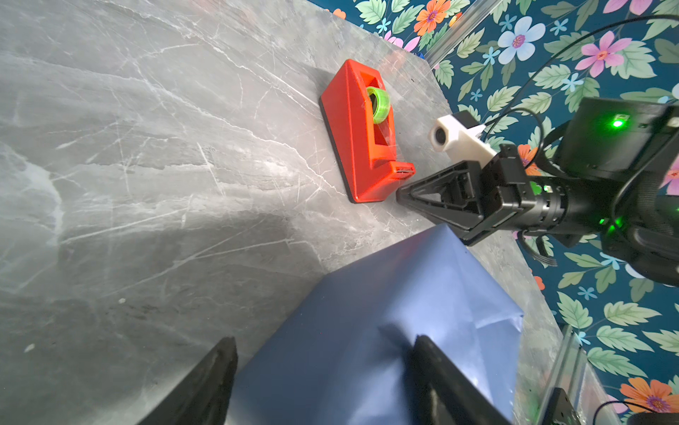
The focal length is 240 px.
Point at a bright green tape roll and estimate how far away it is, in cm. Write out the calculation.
Location: (381, 107)
Endpoints: (377, 88), (383, 120)
Size in pixels = √((383 - 377)² + (120 - 88)²) = 33 px
Real size ≈ 3.6 cm
Depth = focal length · real size / size in pixels = 240 · 3.6 / 33 = 26.2 cm
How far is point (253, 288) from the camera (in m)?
0.198
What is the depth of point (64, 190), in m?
0.154
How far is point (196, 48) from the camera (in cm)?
25.2
